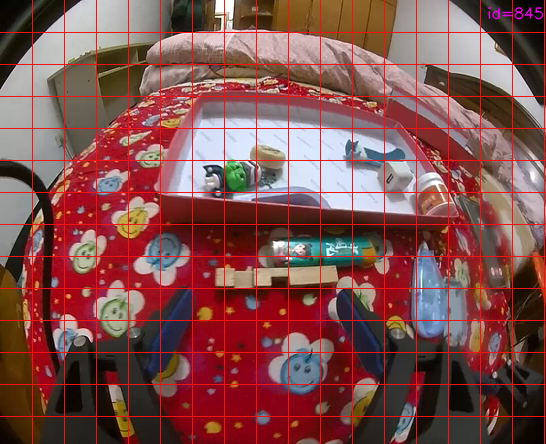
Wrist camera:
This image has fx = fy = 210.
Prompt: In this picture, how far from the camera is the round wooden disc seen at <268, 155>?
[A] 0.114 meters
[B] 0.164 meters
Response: [B] 0.164 meters

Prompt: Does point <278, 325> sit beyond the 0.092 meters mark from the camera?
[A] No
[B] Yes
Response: [B] Yes

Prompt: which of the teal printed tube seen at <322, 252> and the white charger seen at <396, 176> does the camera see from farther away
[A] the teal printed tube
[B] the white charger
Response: [B] the white charger

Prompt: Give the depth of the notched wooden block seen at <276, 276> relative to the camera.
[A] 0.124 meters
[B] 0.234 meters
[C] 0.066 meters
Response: [A] 0.124 meters

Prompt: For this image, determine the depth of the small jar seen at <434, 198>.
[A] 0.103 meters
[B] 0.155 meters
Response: [B] 0.155 meters

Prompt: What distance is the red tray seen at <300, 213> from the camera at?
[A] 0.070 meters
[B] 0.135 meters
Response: [B] 0.135 meters

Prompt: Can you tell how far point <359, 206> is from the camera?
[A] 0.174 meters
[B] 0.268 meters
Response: [A] 0.174 meters

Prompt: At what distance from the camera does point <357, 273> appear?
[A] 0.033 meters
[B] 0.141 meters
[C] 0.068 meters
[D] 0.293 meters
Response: [B] 0.141 meters

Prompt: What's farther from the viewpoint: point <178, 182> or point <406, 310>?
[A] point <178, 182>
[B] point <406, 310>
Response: [A] point <178, 182>

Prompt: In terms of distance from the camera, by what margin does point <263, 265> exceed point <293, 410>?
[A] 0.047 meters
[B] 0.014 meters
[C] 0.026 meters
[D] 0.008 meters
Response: [A] 0.047 meters

